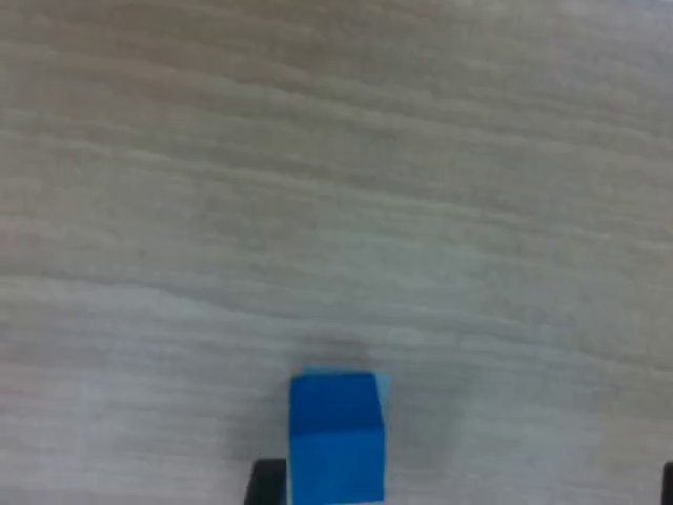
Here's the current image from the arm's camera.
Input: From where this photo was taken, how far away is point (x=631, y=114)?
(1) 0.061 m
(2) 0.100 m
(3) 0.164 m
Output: 3
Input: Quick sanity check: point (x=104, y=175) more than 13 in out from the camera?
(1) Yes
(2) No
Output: 2
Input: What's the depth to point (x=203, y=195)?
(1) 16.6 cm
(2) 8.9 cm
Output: 1
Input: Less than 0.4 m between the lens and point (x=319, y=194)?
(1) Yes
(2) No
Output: 1
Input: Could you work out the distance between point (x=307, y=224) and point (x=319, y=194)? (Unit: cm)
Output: 0.9 cm.
